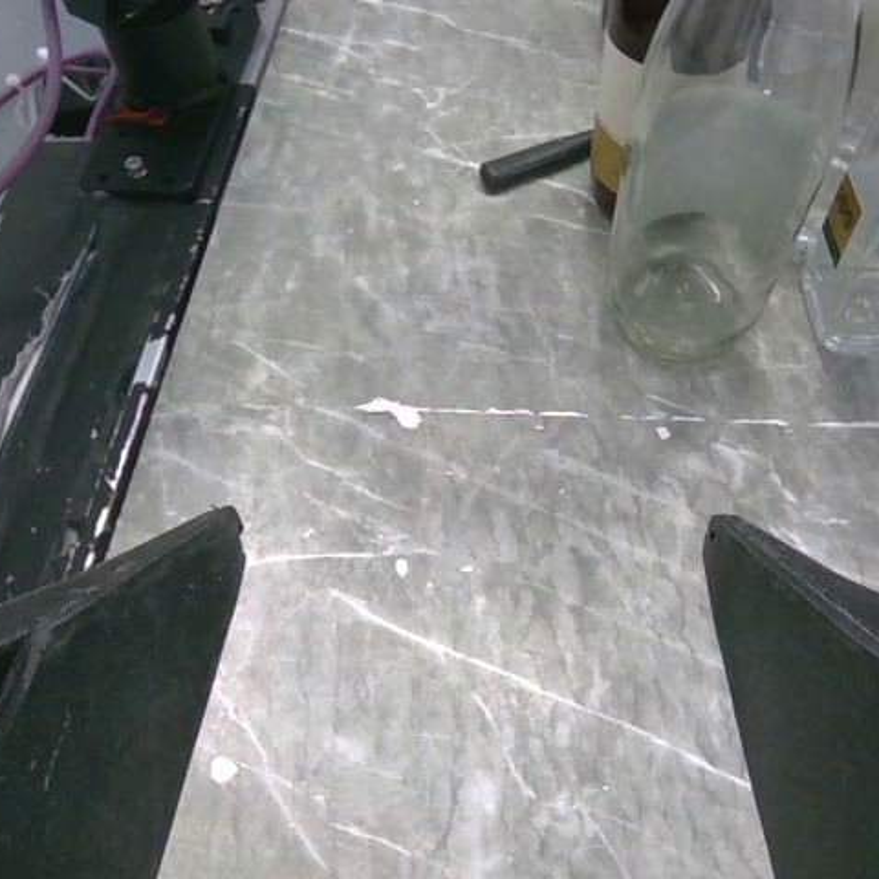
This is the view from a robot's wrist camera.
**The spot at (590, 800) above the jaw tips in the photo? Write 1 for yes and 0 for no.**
0

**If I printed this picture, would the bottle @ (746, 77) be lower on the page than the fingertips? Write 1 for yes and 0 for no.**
0

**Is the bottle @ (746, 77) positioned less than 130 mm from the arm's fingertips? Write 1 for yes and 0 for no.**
0

